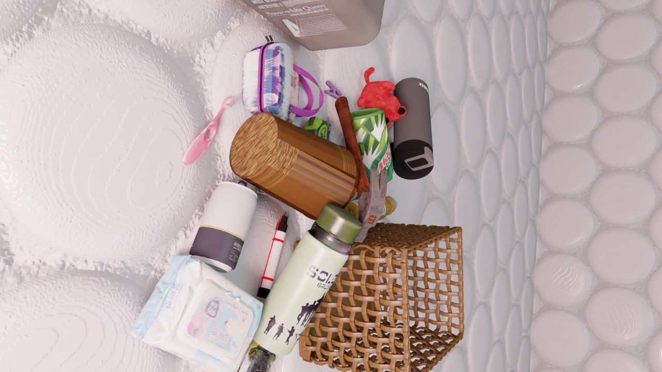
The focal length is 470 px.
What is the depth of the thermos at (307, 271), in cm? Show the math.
Opposite edges: (346, 211), (263, 349)
Real span across the line of sight: about 24.5 cm
Span in the image = sqrt((346 - 263)^2 + (349 - 211)^2) = 161 px
Distance from the camera = focal length * real span / span in the image = 470 * 24.5 / 161 = 71.5 cm
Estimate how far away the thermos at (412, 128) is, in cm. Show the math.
Opposite edges: (407, 78), (414, 179)
Real span across the line of sight: about 22.4 cm
Span in the image = sqrt((414 - 407)^2 + (179 - 78)^2) = 101 px
Distance from the camera = focal length * real span / span in the image = 470 * 22.4 / 101 = 104.2 cm
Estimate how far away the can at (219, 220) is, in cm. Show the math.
Opposite edges: (241, 180), (210, 266)
Real span across the line of sight: about 12.6 cm
Span in the image = sqrt((241 - 210)^2 + (266 - 180)^2) = 91 px
Distance from the camera = focal length * real span / span in the image = 470 * 12.6 / 91 = 65.1 cm
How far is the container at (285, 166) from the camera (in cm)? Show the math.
Opposite edges: (234, 136), (353, 195)
Real span across the line of sight: about 20.3 cm
Span in the image = sqrt((353 - 234)^2 + (195 - 136)^2) = 133 px
Distance from the camera = focal length * real span / span in the image = 470 * 20.3 / 133 = 71.7 cm
